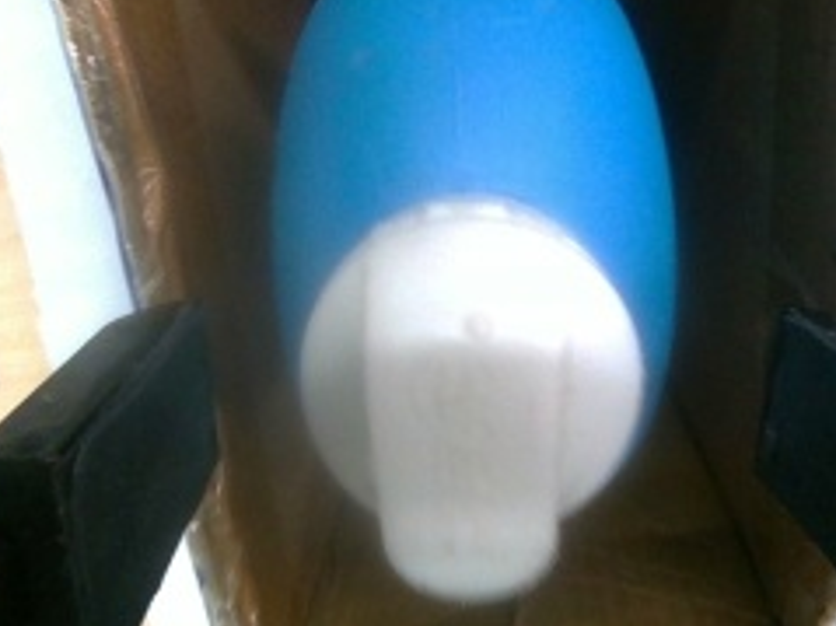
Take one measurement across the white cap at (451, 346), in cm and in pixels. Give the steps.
True size ≈ 4.1 cm
Endpoints: (377, 233), (563, 517)
Apparent size = √((563 - 377)² + (517 - 233)²) = 339 px
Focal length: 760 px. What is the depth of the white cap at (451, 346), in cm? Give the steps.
Distance from the camera = focal length · true size / apparent size = 760 · 4.1 / 339 = 9.2 cm
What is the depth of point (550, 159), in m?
0.090
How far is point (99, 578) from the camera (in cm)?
7.0
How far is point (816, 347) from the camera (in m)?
0.083
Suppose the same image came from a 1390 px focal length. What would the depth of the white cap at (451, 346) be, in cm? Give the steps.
Distance from the camera = focal length · true size / apparent size = 1390 · 4.1 / 339 = 16.8 cm
